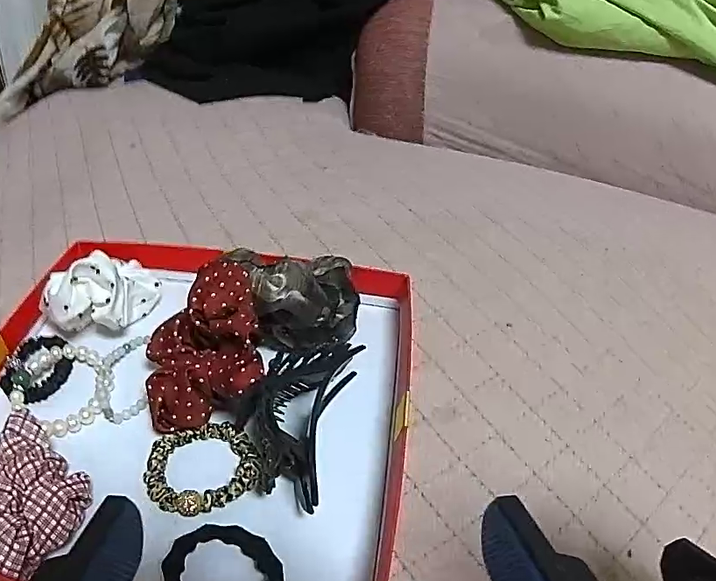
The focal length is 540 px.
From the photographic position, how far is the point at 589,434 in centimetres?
31.6

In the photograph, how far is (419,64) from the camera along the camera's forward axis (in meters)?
0.65

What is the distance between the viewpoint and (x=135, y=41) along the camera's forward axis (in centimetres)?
75.5

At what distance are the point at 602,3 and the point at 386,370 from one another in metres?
0.56

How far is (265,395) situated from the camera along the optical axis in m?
0.27

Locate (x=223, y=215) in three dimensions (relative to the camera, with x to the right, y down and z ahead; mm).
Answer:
(-123, -71, 488)

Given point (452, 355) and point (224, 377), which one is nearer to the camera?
point (224, 377)

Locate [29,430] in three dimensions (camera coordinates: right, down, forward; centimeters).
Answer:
(-17.4, 7.1, 24.1)

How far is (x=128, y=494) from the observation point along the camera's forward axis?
0.808ft

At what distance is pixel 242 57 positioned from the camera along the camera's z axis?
2.374 ft

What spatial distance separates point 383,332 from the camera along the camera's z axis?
14.53 inches

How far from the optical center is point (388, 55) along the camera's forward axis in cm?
66.7

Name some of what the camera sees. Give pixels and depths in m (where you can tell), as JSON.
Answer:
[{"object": "red dotted scrunchie", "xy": [199, 345], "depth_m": 0.294}, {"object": "red tray", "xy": [389, 475]}, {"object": "leopard-print band", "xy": [201, 468]}, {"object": "dark patterned scrunchie", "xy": [305, 292], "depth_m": 0.296}, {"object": "pearl bracelets", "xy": [80, 388]}, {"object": "checked scrunchie", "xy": [17, 496], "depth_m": 0.211}]

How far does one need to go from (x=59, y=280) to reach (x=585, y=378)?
1.194 feet

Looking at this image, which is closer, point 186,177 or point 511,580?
point 511,580

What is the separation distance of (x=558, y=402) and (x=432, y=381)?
0.283 feet

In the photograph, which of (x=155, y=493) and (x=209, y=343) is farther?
(x=209, y=343)

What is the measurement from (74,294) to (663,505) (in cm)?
39.2
